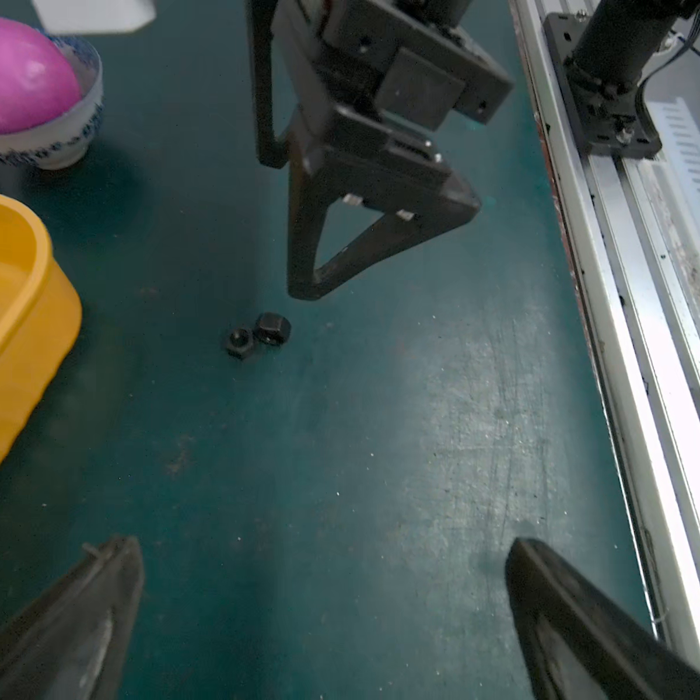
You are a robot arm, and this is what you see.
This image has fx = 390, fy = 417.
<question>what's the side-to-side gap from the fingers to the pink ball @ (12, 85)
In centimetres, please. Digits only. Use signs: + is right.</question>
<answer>-19.2</answer>
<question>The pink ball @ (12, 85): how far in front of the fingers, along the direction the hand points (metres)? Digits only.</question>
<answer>0.220</answer>
